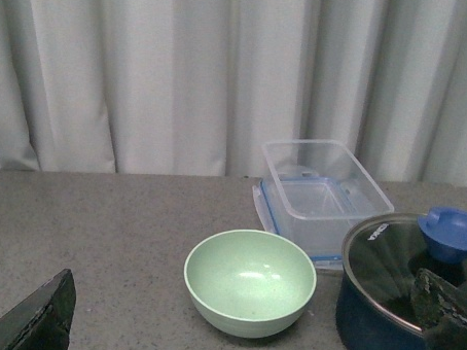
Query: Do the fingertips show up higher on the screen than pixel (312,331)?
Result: Yes
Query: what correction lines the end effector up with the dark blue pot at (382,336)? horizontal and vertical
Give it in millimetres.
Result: 145 mm right and 214 mm down
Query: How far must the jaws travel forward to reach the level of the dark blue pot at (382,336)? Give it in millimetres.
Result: Approximately 162 mm
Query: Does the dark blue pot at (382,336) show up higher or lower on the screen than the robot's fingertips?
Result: Lower
